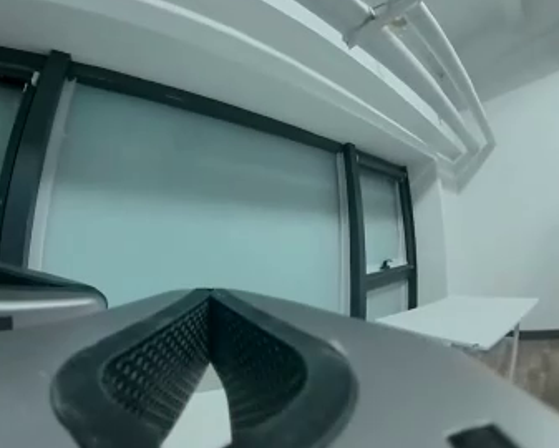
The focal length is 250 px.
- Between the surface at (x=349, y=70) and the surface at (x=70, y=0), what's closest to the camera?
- Of the surface at (x=349, y=70) and the surface at (x=70, y=0), nearest the camera position is the surface at (x=70, y=0).
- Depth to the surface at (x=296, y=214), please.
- The camera depth at the surface at (x=296, y=214) is 138.5 cm.
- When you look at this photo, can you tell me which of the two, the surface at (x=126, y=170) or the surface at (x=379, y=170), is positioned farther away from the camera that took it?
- Depth comparison of the surface at (x=126, y=170) and the surface at (x=379, y=170): the farther is the surface at (x=379, y=170).
